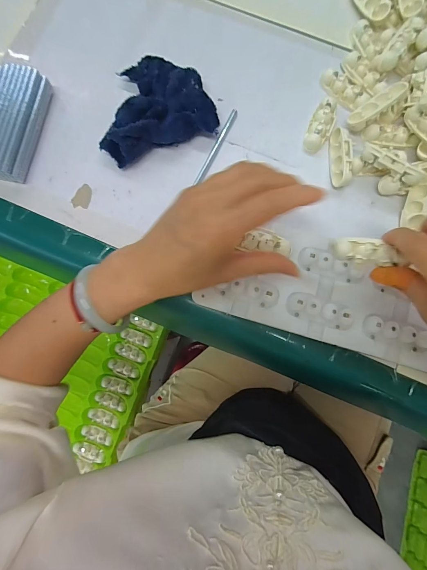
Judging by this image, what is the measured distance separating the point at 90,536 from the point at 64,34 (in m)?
0.494

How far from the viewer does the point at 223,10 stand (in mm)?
359

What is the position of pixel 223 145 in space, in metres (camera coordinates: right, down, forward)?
(0.011, -0.154, 0.330)

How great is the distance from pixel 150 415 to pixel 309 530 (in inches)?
11.19

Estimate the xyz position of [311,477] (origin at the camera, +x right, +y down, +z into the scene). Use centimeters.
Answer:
(8.8, 17.3, 27.0)

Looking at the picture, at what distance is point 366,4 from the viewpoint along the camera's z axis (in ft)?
1.117

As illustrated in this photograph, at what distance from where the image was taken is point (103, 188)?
0.326m

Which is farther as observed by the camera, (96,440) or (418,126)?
(96,440)

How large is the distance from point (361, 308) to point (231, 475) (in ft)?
0.637

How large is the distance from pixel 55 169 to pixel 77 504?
0.313 metres

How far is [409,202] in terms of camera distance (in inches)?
12.09

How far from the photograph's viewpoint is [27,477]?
22.1cm

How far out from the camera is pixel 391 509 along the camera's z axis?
1058mm

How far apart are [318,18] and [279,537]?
1.734 ft

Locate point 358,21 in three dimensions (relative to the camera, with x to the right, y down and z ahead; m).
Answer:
(0.165, -0.301, 0.343)

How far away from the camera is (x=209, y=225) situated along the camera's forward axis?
0.188m

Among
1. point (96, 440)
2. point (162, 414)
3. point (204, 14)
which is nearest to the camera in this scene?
point (204, 14)

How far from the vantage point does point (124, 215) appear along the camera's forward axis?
32.3 cm

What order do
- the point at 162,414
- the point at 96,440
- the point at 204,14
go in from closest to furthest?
the point at 204,14, the point at 162,414, the point at 96,440

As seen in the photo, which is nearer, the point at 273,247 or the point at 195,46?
the point at 273,247

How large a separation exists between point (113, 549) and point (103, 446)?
15.41 inches

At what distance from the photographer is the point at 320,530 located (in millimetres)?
226

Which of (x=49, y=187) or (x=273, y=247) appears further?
(x=49, y=187)
